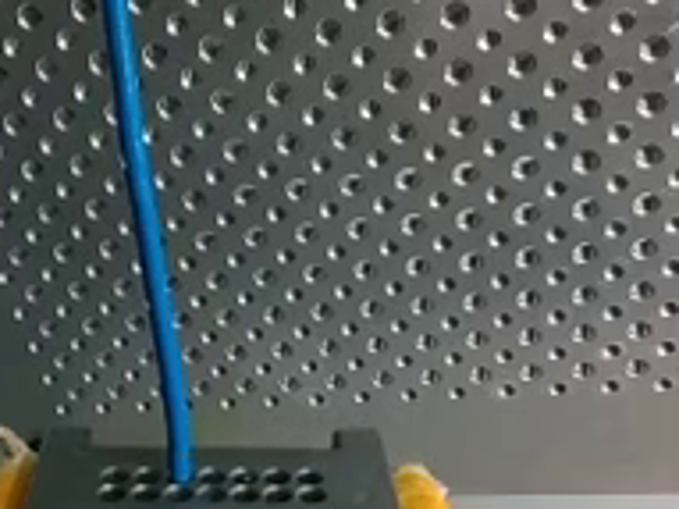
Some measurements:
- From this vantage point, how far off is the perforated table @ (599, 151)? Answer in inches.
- Looks like 15.2 in.
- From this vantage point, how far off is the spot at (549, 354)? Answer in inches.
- Looks like 17.6 in.
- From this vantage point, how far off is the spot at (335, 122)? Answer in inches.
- Looks like 15.1 in.
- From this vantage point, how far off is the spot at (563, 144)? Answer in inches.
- Looks like 15.2 in.
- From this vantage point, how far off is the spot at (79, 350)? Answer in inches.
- Looks like 18.1 in.
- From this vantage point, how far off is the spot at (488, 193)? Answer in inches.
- Looks like 15.8 in.
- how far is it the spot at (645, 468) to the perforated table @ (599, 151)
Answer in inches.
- About 6.6 in apart.
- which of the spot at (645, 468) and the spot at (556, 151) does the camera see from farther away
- I think the spot at (645, 468).
